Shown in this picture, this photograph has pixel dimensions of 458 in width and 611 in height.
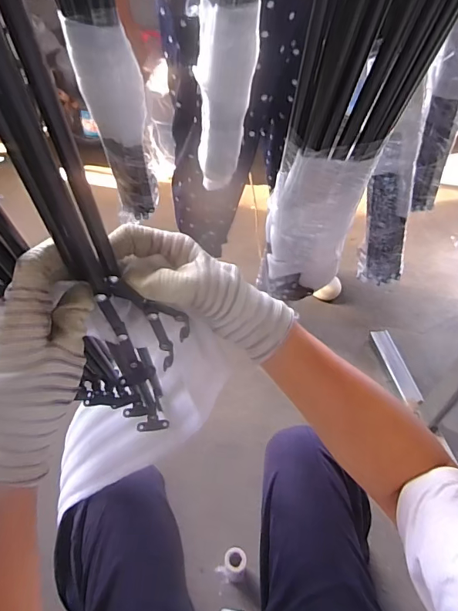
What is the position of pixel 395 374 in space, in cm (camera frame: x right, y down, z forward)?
(44.9, 18.6, 115.8)

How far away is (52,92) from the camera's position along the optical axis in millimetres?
185

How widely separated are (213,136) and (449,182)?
4.362 ft

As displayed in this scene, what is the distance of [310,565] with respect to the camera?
538 mm

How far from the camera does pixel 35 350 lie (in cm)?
25.8

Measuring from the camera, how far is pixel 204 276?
290 mm

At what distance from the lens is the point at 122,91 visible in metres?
0.49

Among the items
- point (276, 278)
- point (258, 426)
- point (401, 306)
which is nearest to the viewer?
point (276, 278)

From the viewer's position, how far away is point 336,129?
0.942ft

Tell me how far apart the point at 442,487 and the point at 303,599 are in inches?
12.81

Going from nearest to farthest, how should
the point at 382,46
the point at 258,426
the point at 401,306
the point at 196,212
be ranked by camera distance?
the point at 382,46
the point at 258,426
the point at 196,212
the point at 401,306

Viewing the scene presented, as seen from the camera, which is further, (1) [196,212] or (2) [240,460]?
(1) [196,212]

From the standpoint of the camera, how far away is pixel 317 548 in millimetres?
543

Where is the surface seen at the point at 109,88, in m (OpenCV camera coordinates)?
(-0.132, -0.241, 0.478)

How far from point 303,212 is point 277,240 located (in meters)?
0.04

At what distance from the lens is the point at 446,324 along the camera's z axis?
129.4cm

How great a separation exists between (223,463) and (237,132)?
2.498ft

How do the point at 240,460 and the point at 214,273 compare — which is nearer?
the point at 214,273

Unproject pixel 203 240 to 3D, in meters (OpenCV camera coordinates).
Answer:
(-0.069, -0.180, 1.191)

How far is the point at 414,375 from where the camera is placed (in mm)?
1190

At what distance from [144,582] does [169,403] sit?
0.23 metres

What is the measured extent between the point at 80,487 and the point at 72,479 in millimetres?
42

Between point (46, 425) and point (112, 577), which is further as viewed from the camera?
point (112, 577)
